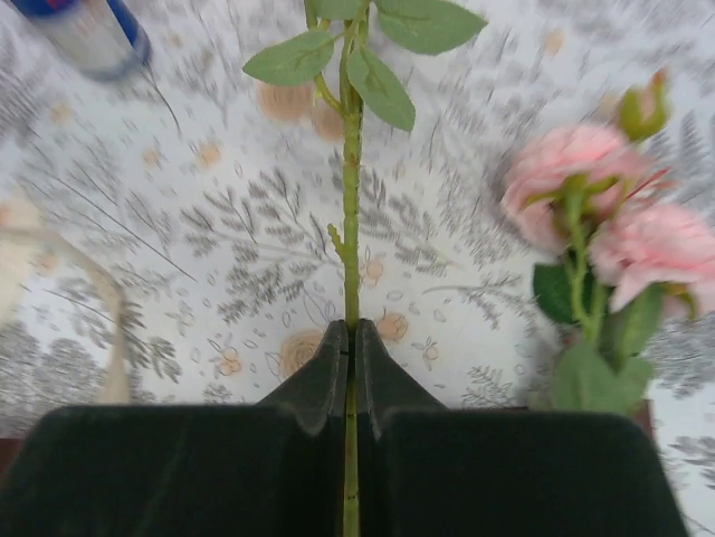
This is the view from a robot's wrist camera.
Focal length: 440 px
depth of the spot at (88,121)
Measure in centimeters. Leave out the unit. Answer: 30.8
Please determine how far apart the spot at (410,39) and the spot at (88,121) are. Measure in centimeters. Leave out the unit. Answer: 26.3
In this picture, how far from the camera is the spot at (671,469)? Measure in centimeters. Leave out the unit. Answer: 25.9
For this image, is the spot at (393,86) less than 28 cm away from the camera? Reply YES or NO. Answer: YES.
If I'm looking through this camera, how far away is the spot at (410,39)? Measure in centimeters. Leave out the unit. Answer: 15.2
